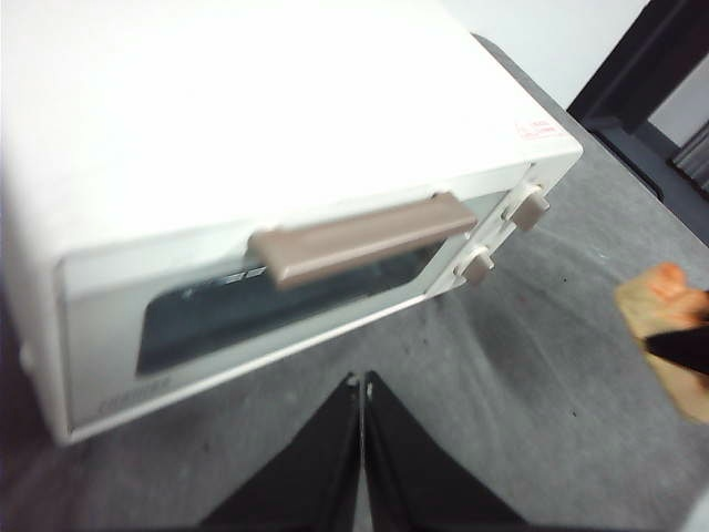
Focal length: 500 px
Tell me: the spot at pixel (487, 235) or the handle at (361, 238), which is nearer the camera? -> The handle at (361, 238)
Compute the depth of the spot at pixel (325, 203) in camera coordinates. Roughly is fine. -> ~24 centimeters
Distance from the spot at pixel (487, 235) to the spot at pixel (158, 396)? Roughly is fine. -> ~28 centimeters
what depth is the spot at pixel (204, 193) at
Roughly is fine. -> ~21 centimeters
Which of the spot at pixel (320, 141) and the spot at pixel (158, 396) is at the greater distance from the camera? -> The spot at pixel (158, 396)
